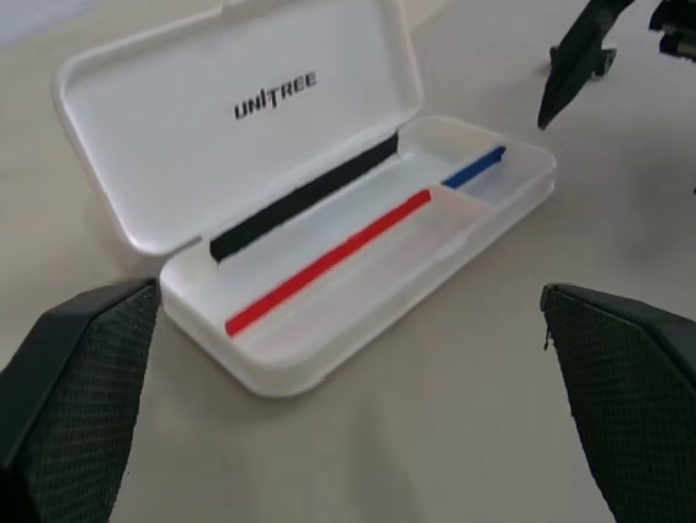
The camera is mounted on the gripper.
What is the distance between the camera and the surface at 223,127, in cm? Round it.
26 centimetres.

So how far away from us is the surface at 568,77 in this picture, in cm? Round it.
30 centimetres.

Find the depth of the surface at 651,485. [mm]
73 millimetres.

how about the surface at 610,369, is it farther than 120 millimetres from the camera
No.

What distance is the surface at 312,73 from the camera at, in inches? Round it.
11 inches.

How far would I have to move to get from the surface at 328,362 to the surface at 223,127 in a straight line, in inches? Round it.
5 inches.

